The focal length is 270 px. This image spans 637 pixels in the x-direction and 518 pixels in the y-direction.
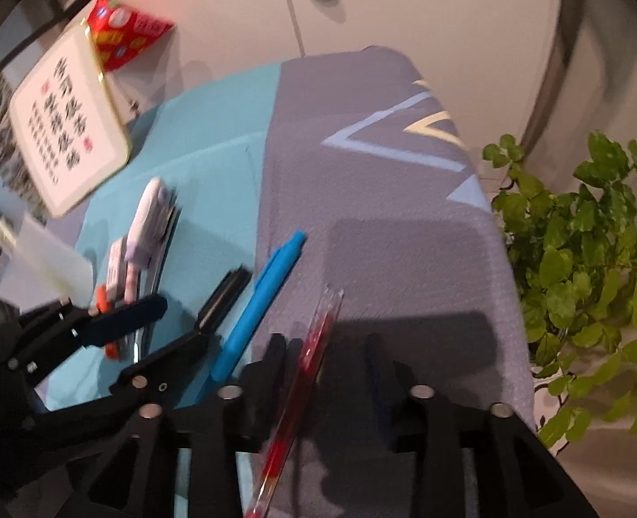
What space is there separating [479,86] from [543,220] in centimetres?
36.4

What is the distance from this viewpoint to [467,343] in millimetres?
119

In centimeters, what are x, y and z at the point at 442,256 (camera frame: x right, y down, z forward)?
(7.0, -0.2, 14.3)

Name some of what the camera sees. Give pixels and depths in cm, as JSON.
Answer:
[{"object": "black pen", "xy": [224, 295], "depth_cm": 15.0}, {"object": "grey cloth", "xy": [374, 189], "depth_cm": 17.1}, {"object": "blue pen", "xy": [259, 309], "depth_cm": 14.4}, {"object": "red pen", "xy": [301, 375], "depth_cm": 12.5}]

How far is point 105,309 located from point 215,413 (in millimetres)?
168

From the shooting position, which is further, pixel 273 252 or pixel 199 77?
pixel 199 77

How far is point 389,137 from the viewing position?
0.19 meters

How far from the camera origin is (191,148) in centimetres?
24.0

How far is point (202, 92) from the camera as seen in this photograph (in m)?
0.31

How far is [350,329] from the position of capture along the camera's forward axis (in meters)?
0.14

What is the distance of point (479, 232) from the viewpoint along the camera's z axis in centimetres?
14.4

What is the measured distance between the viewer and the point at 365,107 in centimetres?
21.4

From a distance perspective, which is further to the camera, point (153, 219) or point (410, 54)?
point (410, 54)

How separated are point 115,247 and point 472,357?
0.27m

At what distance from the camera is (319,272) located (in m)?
0.15

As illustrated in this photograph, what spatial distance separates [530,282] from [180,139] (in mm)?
504

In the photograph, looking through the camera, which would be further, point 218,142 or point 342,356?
point 218,142

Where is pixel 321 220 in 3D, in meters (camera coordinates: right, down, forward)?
(0.002, -0.024, 0.168)
